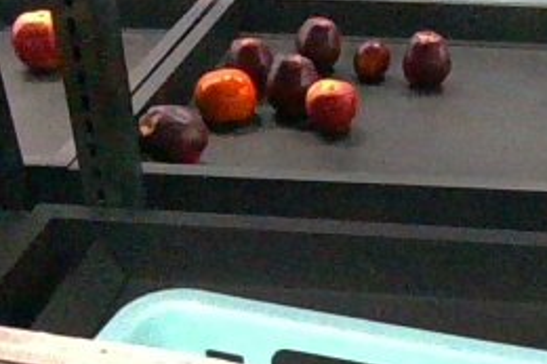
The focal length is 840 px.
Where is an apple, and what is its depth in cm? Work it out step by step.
Pixel: (333, 102)
Endpoints: (331, 81), (331, 133)
Size in pixels = 133 - 81 = 52 px
Actual size: about 7.6 cm
Distance from the camera = focal length * actual size / size in pixels = 840 * 7.6 / 52 = 122.8 cm
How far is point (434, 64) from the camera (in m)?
1.334
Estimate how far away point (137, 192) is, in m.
0.879
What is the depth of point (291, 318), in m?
0.489
